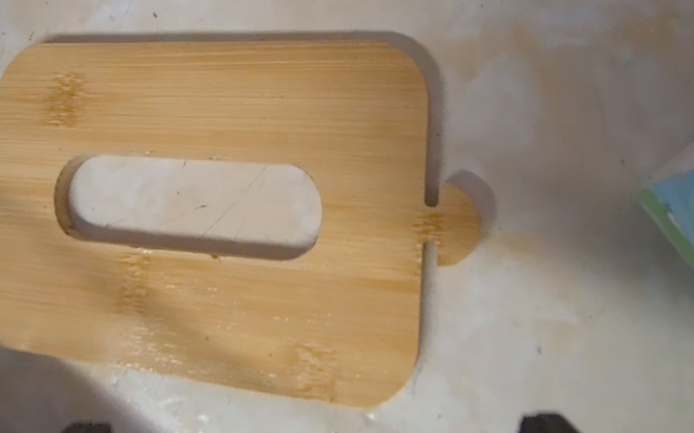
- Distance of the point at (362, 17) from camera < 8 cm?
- no
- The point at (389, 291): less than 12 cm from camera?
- no
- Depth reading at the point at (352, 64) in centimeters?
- 19.6 cm
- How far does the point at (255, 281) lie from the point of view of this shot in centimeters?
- 20.5 cm
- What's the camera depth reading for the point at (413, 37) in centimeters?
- 19.6 cm
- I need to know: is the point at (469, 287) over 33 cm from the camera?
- no
